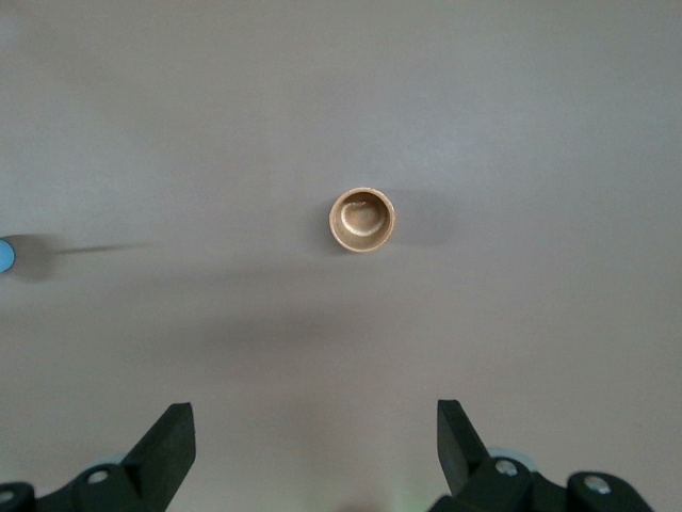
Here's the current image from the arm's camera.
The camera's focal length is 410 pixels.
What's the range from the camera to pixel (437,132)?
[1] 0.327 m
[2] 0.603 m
[2] 0.603 m
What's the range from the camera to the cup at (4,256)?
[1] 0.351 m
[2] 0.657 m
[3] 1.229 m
[2] 0.657 m
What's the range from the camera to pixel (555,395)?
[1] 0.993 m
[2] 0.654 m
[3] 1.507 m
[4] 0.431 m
[2] 0.654 m
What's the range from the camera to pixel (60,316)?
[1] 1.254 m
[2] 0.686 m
[2] 0.686 m
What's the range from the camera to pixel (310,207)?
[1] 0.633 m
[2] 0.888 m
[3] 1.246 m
[1] 0.633 m
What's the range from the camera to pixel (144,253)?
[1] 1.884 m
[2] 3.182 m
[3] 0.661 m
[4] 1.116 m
[3] 0.661 m
